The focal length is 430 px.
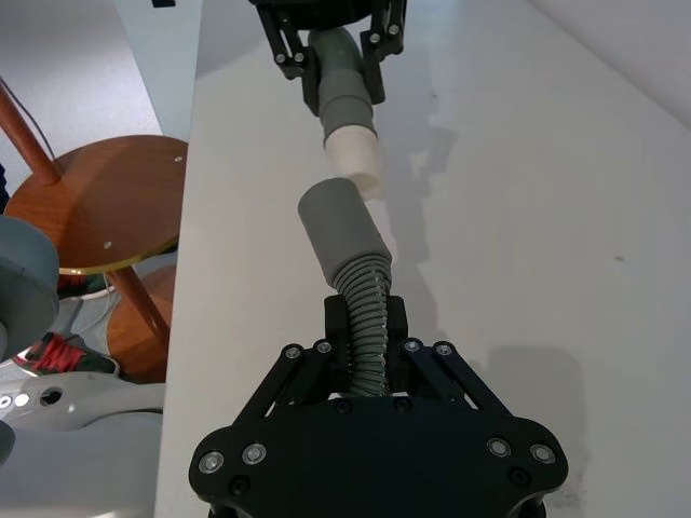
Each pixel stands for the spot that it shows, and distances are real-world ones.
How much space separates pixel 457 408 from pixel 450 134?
0.36 meters

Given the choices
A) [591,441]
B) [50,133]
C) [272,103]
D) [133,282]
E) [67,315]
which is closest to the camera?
[591,441]

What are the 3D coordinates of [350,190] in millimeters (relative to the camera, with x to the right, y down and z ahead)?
(1, -30, 186)

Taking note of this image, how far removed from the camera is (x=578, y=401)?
249mm

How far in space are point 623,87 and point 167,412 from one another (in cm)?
52.7

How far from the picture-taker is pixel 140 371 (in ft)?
3.94

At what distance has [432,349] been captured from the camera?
0.493 feet

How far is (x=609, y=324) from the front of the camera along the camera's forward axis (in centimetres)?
28.2

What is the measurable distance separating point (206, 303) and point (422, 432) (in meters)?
0.23

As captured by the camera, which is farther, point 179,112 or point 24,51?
point 24,51

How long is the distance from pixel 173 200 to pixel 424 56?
59.8cm

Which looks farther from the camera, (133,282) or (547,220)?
(133,282)

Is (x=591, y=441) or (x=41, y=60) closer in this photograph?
(x=591, y=441)

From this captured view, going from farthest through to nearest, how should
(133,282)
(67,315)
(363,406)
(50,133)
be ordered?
(50,133), (67,315), (133,282), (363,406)

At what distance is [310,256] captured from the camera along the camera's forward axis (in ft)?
1.09

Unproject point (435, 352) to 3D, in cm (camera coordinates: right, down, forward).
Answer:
(3.1, 3.3, 14.9)

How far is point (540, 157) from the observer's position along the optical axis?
1.298 feet

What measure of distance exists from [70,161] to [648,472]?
1194 mm

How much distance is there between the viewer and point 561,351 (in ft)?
0.89

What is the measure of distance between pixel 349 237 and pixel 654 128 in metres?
0.39

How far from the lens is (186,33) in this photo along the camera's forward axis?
2.999 feet

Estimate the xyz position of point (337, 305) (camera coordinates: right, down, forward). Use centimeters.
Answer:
(-0.4, 1.9, 16.7)

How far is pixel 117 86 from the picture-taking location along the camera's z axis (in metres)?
2.35
